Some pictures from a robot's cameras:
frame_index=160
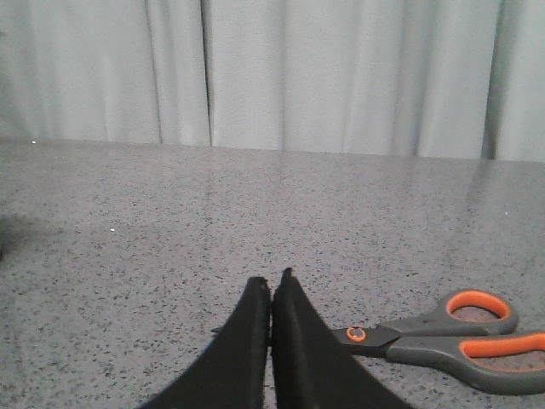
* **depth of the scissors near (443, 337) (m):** 0.239
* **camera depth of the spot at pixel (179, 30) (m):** 0.542
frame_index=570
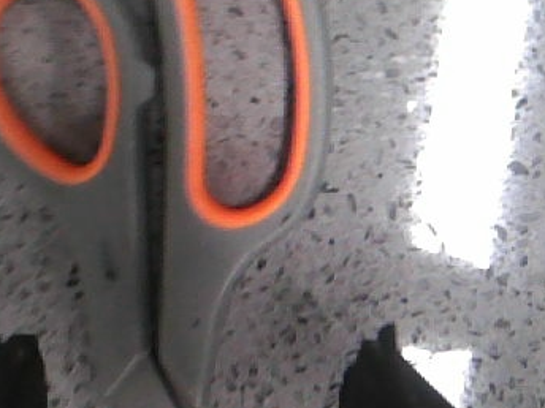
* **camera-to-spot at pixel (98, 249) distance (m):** 0.158
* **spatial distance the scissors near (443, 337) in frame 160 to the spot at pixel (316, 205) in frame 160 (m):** 0.205
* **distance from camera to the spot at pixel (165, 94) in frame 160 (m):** 0.581
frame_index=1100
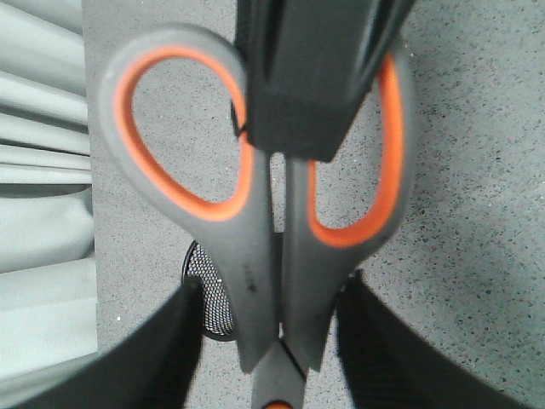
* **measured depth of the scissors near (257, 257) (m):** 0.097
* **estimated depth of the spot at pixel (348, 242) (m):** 0.095
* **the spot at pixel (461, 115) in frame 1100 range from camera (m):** 0.328
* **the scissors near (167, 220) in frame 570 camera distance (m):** 0.158
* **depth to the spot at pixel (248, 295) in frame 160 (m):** 0.099
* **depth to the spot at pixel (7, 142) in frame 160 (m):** 0.574
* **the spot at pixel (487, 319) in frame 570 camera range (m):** 0.168
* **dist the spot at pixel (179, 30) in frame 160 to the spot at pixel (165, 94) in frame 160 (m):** 0.088
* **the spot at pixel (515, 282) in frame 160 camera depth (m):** 0.314
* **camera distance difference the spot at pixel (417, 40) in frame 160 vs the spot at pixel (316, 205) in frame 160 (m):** 0.147
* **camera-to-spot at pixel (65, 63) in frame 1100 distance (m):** 0.686
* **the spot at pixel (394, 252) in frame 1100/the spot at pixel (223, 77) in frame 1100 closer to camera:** spot at pixel (223, 77) in frame 1100
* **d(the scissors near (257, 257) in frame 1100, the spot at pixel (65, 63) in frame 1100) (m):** 0.710
